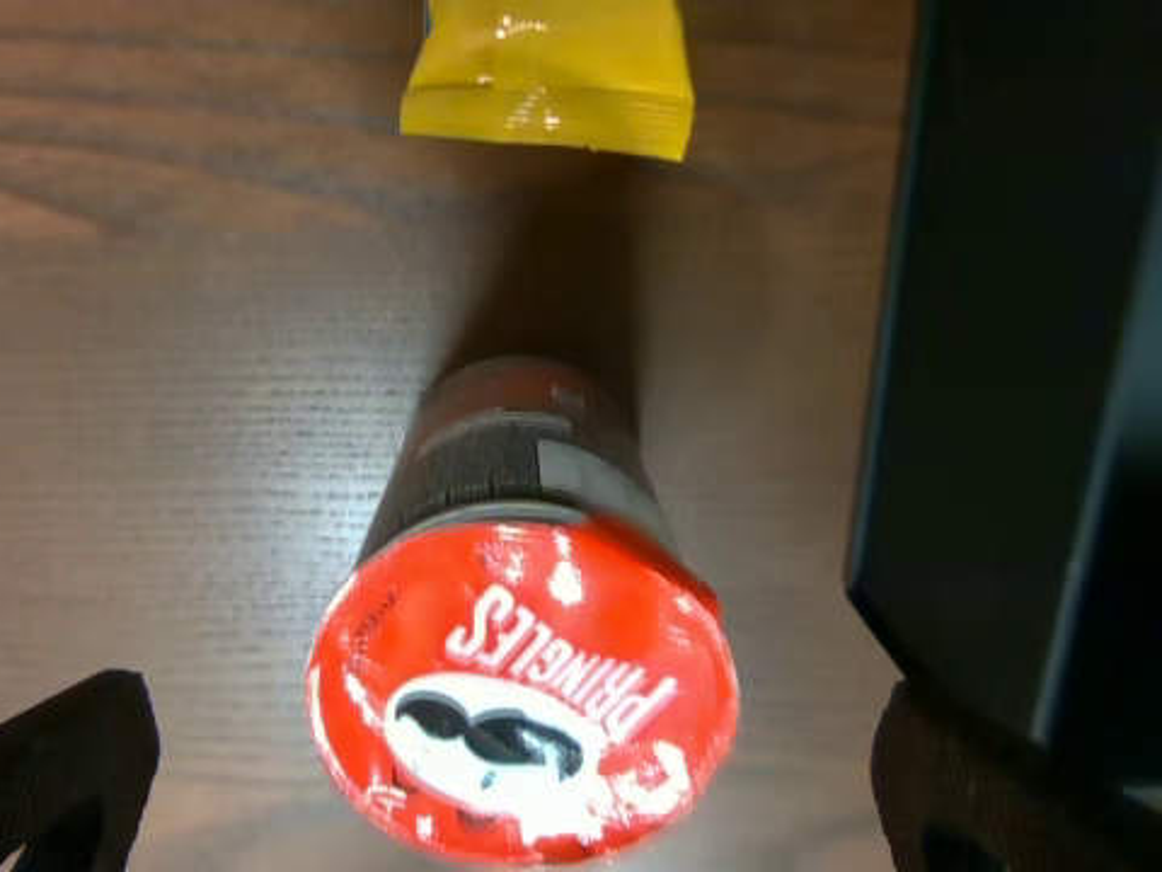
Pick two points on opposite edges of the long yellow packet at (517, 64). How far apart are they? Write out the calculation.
Physical size ≈ 6.0 cm
Edge pixels: (418, 55), (688, 81)
Size in pixels = √((688 − 418)² + (81 − 55)²) = 271 px
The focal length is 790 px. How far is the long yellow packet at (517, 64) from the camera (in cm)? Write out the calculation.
Depth = focal length × physical size / size in pixels = 790 × 6.0 / 271 = 17.5 cm
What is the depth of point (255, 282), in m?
0.206
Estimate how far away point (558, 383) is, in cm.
18.9
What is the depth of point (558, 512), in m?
0.121
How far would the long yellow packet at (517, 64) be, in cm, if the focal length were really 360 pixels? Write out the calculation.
Depth = focal length × physical size / size in pixels = 360 × 6.0 / 271 = 8.0 cm
